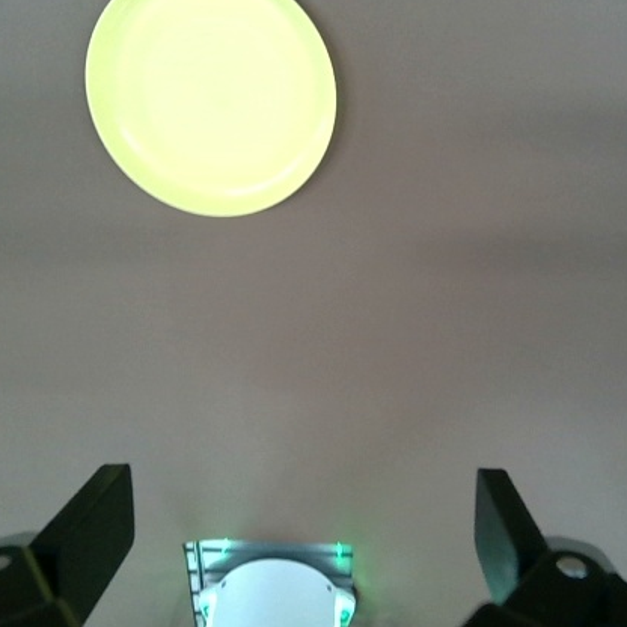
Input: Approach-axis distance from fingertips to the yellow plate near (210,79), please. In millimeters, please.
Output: 297 mm
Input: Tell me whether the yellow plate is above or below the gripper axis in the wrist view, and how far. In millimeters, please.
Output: up 171 mm
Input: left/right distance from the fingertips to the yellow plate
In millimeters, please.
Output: left 91 mm
